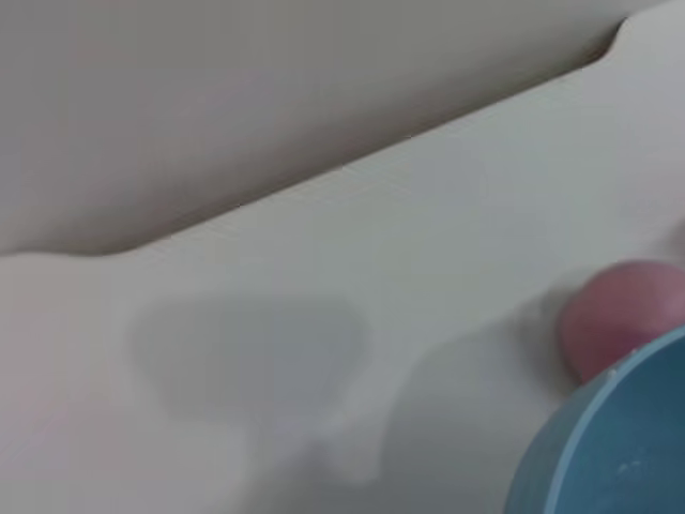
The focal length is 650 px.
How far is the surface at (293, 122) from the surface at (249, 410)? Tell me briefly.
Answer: Roughly 15 cm.
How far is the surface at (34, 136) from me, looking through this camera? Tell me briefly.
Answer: 26 cm from the camera.
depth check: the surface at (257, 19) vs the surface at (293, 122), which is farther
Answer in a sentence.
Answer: It would be the surface at (293, 122).
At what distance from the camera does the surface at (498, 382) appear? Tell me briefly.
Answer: 29 cm from the camera.
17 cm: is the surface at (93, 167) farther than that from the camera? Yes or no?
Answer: Yes.
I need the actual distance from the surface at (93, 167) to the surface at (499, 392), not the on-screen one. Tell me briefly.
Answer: Somewhere around 21 cm.
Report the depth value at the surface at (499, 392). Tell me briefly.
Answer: Approximately 29 cm.
